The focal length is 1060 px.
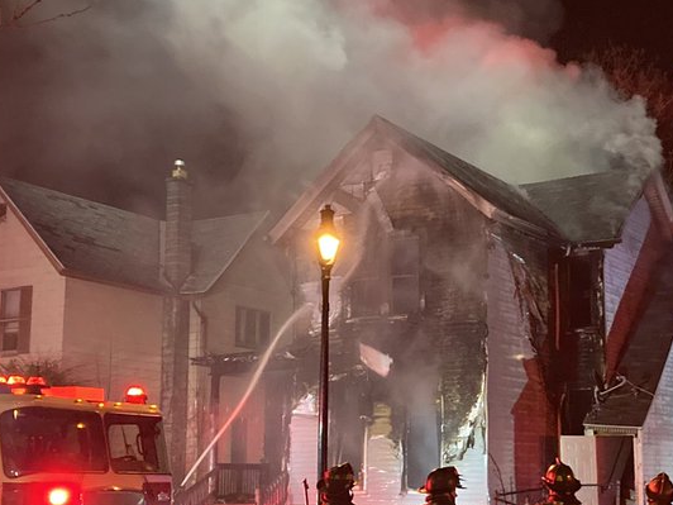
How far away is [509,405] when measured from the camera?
59.6 ft

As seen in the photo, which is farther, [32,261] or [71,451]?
[32,261]

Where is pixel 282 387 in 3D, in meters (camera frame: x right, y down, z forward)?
(-1.01, 2.60, 20.36)

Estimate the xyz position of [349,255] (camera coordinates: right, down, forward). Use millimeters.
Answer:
(265, 61, 19637)

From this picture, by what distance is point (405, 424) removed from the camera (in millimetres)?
18540

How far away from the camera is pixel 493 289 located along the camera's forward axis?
18.3 meters

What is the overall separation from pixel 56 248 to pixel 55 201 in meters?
2.63

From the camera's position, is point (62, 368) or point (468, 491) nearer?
point (468, 491)

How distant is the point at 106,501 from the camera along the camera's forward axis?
10.2 meters

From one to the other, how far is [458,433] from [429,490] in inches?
406

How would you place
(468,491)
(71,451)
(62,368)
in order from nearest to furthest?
(71,451), (468,491), (62,368)

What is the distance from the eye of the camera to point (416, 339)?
18653 millimetres

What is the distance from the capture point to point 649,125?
23.6 meters

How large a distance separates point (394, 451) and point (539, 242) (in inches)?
188

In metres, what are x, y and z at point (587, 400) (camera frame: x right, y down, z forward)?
(4.64, 2.73, 19.16)

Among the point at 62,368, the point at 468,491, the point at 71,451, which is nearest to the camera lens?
the point at 71,451

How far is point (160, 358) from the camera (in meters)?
26.4

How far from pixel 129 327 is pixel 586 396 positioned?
37.9ft

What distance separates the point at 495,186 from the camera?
66.6ft

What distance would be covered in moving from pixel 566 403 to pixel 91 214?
13.9 metres

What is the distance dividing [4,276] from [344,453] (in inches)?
428

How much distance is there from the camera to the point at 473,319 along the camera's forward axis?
59.5ft
